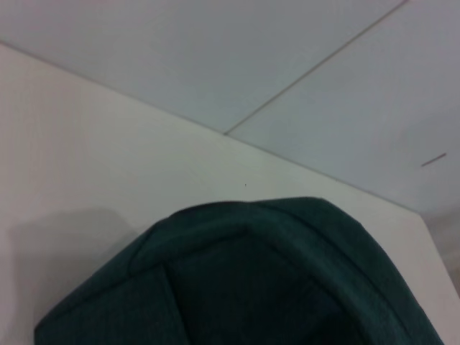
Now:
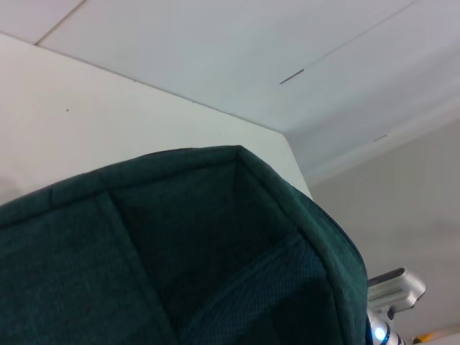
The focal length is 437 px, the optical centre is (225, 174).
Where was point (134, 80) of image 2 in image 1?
[290, 161]
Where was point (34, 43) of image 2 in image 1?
[223, 133]
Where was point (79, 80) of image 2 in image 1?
[251, 161]
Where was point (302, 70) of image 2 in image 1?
[445, 154]
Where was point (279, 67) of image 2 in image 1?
[422, 151]
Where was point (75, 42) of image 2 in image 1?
[253, 131]
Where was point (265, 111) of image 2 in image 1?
[403, 191]
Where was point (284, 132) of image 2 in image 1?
[422, 213]
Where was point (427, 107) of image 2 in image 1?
out of view
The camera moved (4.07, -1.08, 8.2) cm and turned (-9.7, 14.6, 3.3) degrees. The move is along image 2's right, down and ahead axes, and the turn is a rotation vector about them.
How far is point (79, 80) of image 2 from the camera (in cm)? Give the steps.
In image 1: (251, 161)
Lens distortion: small
Without the rotation = (251, 161) rotated by (9.7, -14.6, -3.3) degrees = (135, 86)
Parallax in x = 135 - 79 = 56 px
Pixels from centre = 135 - 225 = -90 px
Depth = (focal length * move right - pixels from centre * move ahead) / parallax = (437 * 4.07 - (-90) * 8.2) / 56 = (1778.59 - (-738)) / 56 = 2516.59 / 56 = 44.9 cm
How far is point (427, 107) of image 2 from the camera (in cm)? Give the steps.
In image 1: out of view, so can't triangulate
Depth ≈ 116.2 cm
